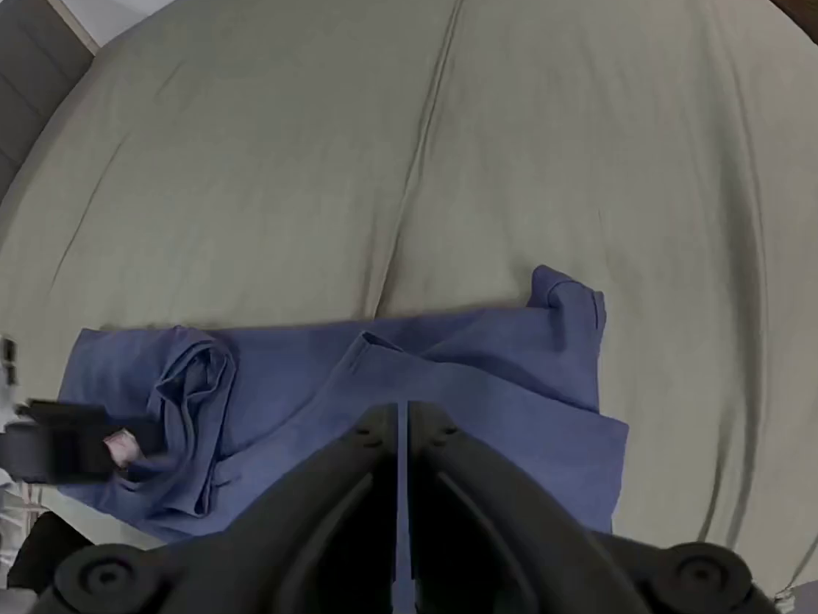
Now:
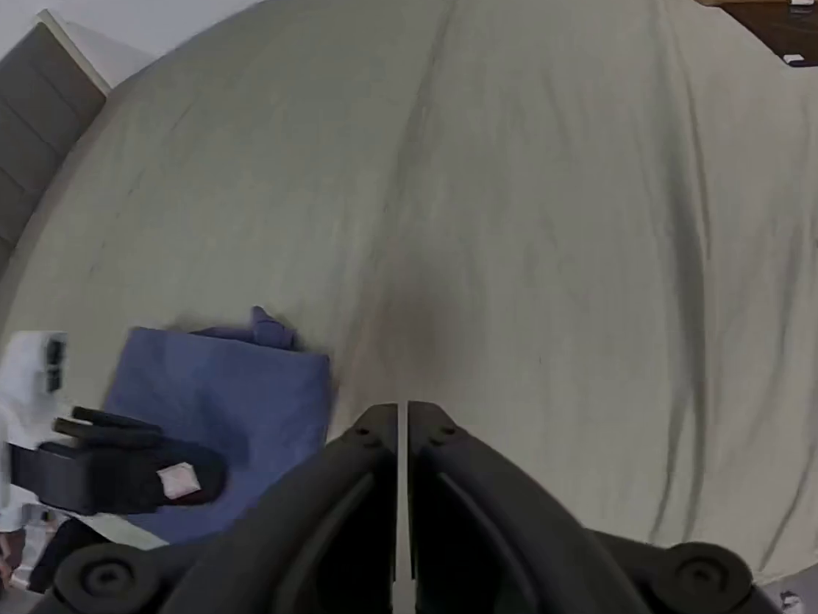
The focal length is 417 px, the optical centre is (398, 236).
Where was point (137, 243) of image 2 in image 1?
[123, 210]
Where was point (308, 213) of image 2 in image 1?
[316, 180]
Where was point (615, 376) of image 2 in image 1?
[669, 377]
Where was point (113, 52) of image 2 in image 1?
[103, 9]
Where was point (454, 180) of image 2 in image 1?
[486, 149]
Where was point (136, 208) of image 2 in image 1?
[122, 172]
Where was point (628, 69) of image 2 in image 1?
[668, 43]
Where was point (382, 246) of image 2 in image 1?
[404, 220]
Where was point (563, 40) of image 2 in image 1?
[596, 7]
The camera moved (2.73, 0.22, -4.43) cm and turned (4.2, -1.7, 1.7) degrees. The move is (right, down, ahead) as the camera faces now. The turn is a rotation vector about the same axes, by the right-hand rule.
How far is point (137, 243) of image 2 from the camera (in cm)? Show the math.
In image 1: (123, 210)
Lens distortion: too large to triangulate
Depth by eye: about 50.6 cm
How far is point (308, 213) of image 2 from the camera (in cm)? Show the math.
In image 1: (316, 180)
Lens distortion: small
Corrected for the turn = (316, 180) rotated by (-4.2, 1.7, -1.7) degrees = (328, 213)
Parallax in x = 328 - 308 = 20 px
Pixels from centre = 328 - 398 = -70 px
Depth = (focal length * move right - pixels from centre * move ahead) / parallax = (417 * 2.73 - (-70) * (-4.43)) / 20 = (1138.41 - 310.1) / 20 = 828.31 / 20 = 41.4 cm
